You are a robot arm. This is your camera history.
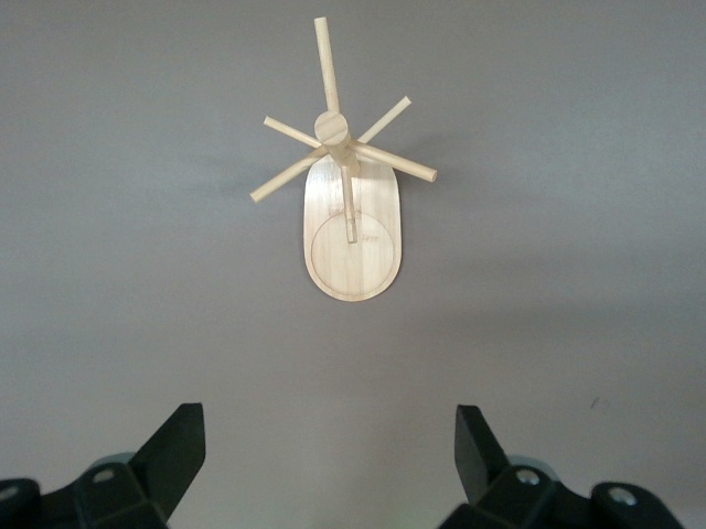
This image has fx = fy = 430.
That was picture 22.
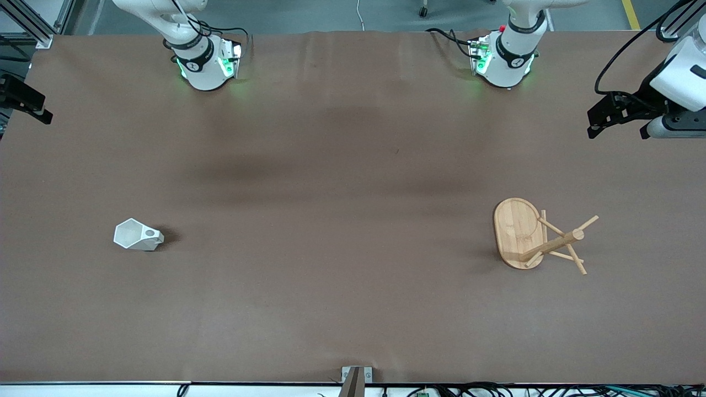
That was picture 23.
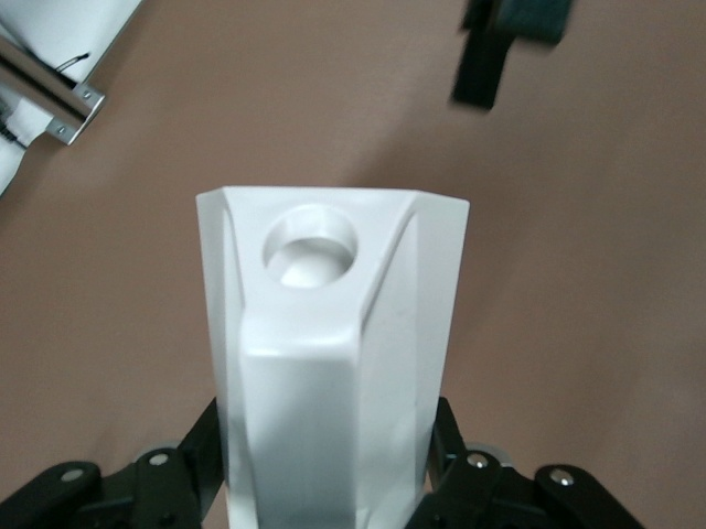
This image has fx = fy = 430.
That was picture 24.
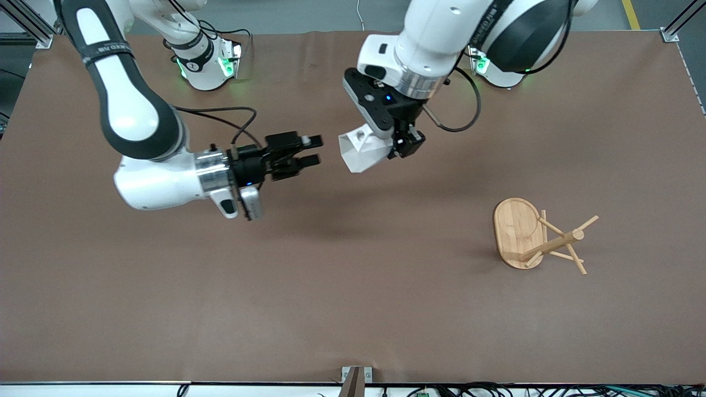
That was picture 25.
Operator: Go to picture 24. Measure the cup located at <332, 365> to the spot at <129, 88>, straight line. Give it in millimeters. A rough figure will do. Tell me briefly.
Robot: Best guess: 624 mm.
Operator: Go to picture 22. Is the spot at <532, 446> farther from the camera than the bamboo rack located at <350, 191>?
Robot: yes
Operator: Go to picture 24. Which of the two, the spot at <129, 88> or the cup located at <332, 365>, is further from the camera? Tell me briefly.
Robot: The spot at <129, 88> is the farther one.
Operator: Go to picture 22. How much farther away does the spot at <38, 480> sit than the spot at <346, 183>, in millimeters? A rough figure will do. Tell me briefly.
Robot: By about 237 mm.
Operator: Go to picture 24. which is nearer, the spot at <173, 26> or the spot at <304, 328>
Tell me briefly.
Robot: The spot at <304, 328> is in front.
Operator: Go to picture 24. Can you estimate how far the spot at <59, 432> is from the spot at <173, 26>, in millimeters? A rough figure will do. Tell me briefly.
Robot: 564 mm
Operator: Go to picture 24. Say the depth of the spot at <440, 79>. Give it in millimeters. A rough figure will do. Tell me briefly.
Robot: The spot at <440, 79> sits about 593 mm away.
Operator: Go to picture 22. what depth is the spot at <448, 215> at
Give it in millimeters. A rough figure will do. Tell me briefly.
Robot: Roughly 608 mm from the viewpoint.
